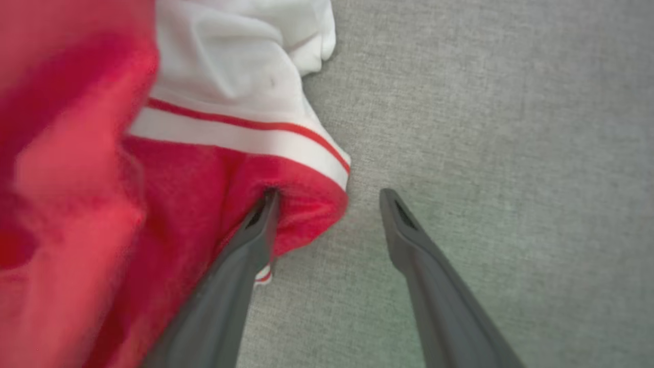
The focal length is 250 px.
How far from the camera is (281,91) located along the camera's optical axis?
0.345ft

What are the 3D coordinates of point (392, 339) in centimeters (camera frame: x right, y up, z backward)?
(3.0, -7.0, -10.8)

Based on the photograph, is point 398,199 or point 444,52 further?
point 444,52

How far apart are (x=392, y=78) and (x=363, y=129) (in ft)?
0.094

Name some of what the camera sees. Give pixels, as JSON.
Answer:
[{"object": "garment", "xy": [204, 205]}]

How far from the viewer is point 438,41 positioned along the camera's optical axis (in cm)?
12.0

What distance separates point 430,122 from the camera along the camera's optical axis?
115mm

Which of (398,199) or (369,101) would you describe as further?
(369,101)

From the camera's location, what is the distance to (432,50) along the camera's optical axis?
0.120 metres

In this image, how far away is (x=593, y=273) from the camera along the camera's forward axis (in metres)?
0.101

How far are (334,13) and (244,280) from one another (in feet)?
0.435

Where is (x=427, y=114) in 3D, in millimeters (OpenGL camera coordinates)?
(48, 31, -115)

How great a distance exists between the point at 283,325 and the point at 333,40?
137 millimetres

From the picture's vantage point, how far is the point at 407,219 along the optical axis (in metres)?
0.088

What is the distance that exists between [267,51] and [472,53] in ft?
0.317

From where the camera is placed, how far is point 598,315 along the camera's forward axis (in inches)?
3.93

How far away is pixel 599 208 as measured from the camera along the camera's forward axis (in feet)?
0.339
